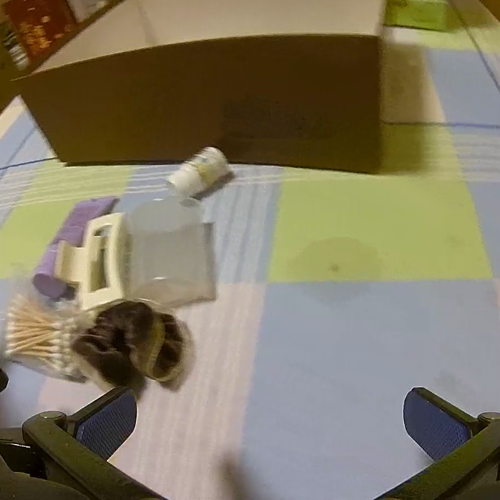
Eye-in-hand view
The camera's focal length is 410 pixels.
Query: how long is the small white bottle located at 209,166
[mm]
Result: Roughly 51 mm.
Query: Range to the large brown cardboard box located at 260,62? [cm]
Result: It's roughly 24.3 cm from the lens.
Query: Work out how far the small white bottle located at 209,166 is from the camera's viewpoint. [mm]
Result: I'd estimate 310 mm.
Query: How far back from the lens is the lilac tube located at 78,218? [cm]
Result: About 31.5 cm.
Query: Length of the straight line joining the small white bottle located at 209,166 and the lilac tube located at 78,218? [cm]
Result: Looks like 12.0 cm.
